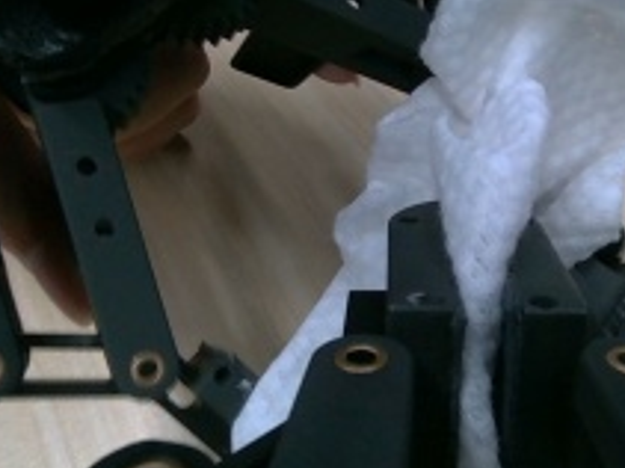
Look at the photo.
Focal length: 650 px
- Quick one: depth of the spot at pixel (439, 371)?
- 73 mm
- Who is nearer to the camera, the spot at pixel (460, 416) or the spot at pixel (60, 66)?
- the spot at pixel (460, 416)
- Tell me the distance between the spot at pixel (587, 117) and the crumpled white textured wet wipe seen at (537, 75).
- 12 mm
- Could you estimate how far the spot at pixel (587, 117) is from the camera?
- 92 mm
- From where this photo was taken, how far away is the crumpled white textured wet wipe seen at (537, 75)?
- 87 mm
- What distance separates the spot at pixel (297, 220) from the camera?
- 180 mm
